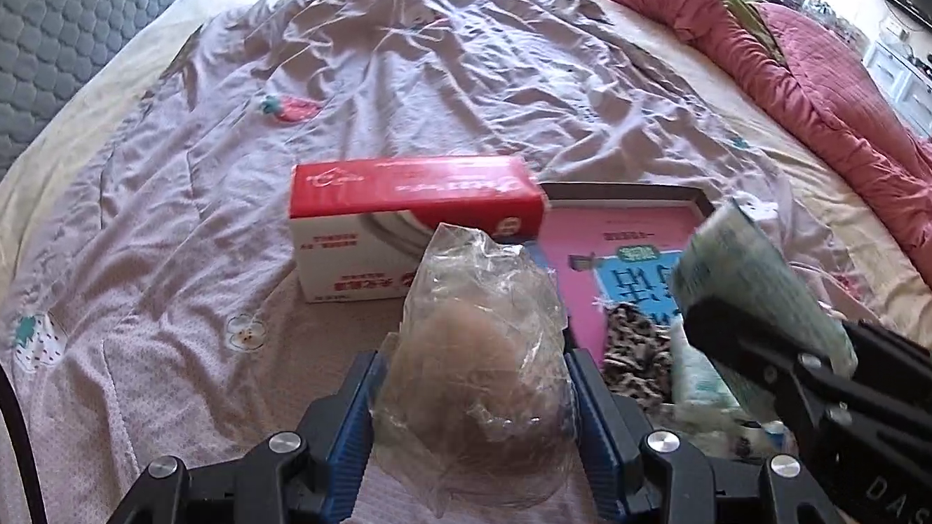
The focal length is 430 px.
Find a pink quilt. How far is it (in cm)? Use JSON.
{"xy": [821, 94], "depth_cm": 67.8}
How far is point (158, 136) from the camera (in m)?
0.39
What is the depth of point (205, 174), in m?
0.37
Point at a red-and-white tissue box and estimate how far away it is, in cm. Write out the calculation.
Location: (365, 221)
Edges: (293, 233), (541, 220)
Size in the image = √((541 - 293)² + (233 - 220)²) = 248 px
Physical size ≈ 17.1 cm
Depth = focal length · physical size / size in the image = 430 · 17.1 / 248 = 29.6 cm
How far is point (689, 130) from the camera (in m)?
0.58
